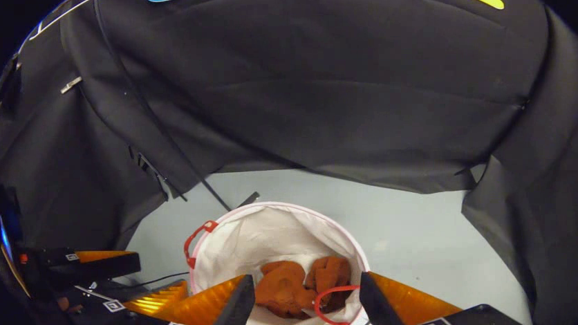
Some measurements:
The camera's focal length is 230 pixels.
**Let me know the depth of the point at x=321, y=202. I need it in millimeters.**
1052 millimeters or so.

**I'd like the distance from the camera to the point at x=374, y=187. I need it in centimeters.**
It's roughly 104.3 centimeters from the lens.

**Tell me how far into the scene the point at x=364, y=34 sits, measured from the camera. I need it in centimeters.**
It's roughly 45.6 centimeters from the lens.

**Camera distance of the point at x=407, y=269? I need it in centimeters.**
Maybe 78.1 centimeters.

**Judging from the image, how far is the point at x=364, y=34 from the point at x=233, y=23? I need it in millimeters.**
It comes to 340 millimeters.

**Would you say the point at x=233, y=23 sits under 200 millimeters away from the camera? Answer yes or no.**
no

